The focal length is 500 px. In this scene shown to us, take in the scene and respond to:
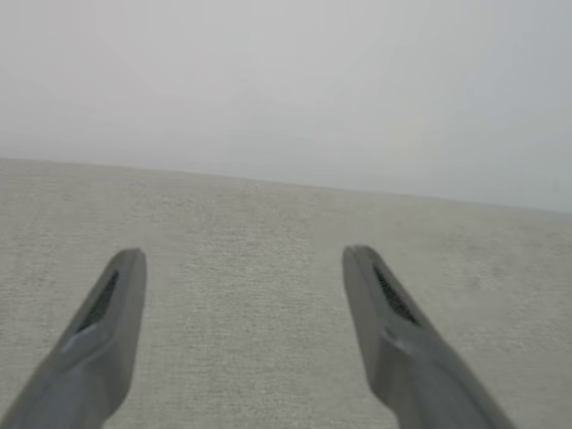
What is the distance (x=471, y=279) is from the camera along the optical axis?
370 mm

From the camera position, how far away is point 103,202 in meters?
0.369

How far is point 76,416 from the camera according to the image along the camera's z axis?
7.0cm

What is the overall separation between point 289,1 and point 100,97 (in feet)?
0.778

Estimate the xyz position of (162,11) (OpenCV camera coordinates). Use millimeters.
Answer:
(-132, -217, 508)

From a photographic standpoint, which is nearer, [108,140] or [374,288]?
[374,288]

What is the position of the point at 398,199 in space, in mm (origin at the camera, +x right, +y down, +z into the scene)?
(105, -15, 480)

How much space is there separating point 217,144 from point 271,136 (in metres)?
0.068

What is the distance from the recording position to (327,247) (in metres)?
0.370

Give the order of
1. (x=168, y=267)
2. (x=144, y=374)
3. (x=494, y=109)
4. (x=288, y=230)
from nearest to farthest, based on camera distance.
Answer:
(x=144, y=374) < (x=168, y=267) < (x=288, y=230) < (x=494, y=109)

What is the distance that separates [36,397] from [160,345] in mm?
198

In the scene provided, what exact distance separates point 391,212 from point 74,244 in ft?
0.869

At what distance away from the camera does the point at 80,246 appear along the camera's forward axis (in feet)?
1.044

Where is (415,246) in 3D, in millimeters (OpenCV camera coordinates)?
(100, 24, 400)

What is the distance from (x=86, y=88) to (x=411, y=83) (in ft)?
1.279

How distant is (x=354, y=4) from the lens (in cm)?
55.4

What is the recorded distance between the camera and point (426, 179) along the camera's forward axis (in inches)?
27.78

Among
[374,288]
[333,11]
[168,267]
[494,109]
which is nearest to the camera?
[374,288]

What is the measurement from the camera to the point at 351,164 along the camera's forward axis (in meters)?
0.664

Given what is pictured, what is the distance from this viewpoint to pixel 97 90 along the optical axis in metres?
0.534

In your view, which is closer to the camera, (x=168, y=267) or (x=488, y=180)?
(x=168, y=267)

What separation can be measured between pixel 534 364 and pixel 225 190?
0.836 feet
